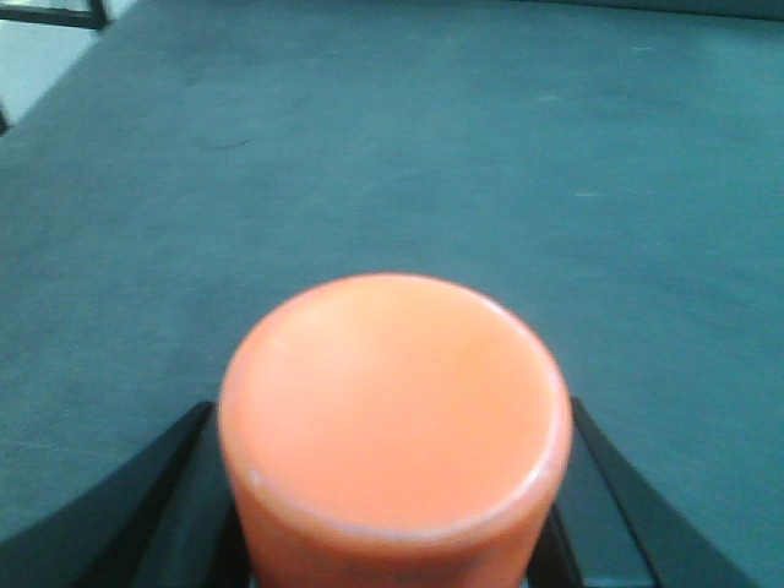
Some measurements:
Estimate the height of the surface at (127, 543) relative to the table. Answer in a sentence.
Its height is 7.3 inches.
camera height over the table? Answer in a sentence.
The camera is at 10.2 inches.
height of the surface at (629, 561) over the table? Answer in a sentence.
Its height is 7.2 inches.
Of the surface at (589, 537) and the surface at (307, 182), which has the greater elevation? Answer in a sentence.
It's the surface at (589, 537).
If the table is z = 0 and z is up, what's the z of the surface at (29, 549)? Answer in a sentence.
Its height is 7.4 inches.
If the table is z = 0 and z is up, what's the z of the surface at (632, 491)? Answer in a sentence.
Its height is 6.9 inches.
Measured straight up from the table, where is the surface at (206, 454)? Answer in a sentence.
It's 6.7 inches up.
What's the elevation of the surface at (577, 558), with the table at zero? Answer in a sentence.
Its height is 7.2 inches.
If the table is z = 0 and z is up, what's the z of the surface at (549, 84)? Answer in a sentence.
Its height is 0.0 inches.
